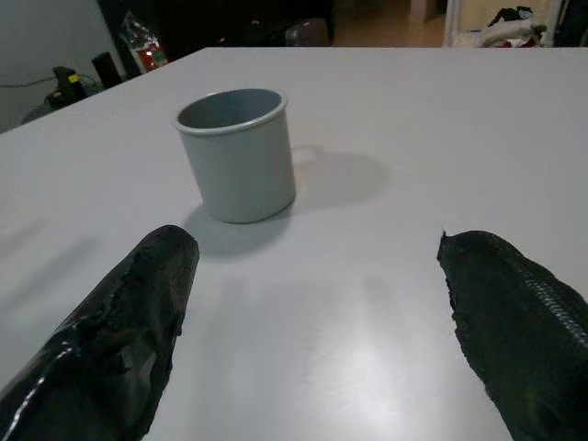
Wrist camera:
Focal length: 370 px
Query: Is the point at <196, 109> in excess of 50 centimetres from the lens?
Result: No
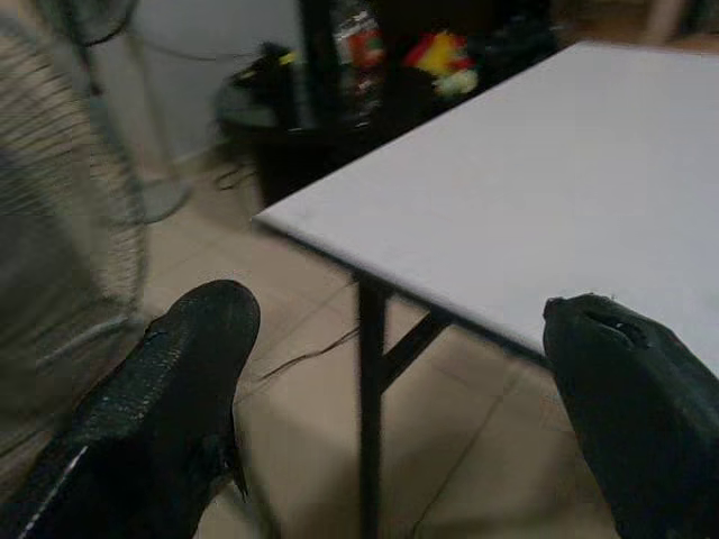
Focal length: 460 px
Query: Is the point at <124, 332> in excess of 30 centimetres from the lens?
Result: Yes
